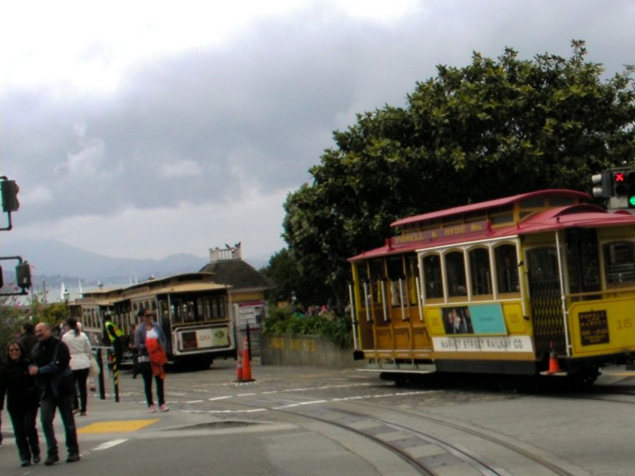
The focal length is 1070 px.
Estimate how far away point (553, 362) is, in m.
16.28
